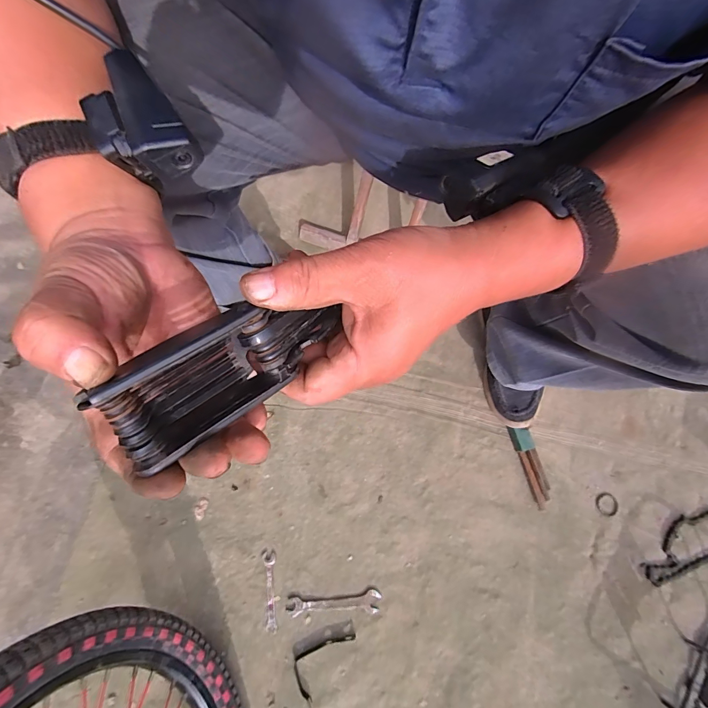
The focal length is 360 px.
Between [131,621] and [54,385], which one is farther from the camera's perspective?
[54,385]

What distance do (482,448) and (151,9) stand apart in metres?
0.691

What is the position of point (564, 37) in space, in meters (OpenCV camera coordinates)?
(0.090, -0.135, 0.154)

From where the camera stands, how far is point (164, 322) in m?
0.208

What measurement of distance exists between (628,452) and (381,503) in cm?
43.8

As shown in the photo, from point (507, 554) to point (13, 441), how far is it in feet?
2.937

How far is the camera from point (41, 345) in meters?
0.134

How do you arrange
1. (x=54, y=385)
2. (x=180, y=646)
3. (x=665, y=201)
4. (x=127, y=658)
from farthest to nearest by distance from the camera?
(x=54, y=385), (x=180, y=646), (x=127, y=658), (x=665, y=201)

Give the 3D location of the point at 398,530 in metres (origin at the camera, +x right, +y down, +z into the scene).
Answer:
(0.075, 0.300, 0.615)

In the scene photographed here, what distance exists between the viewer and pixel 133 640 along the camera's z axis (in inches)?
17.41

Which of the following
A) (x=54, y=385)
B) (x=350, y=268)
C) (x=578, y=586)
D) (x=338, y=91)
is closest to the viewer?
(x=350, y=268)

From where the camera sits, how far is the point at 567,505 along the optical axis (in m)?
0.610

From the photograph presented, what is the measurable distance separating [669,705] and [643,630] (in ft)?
0.282

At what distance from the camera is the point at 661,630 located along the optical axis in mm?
537

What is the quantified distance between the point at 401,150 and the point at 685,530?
0.733 metres

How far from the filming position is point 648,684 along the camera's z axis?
0.518 m

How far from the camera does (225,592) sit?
1.934 ft

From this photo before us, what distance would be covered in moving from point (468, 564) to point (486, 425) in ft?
0.759

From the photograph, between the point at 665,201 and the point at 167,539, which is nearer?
the point at 665,201

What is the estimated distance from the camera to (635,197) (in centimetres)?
19.7

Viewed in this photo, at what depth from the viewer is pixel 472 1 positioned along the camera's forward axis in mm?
157

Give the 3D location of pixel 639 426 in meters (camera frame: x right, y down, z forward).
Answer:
(0.515, 0.131, 0.651)

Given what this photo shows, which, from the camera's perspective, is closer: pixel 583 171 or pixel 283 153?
pixel 583 171
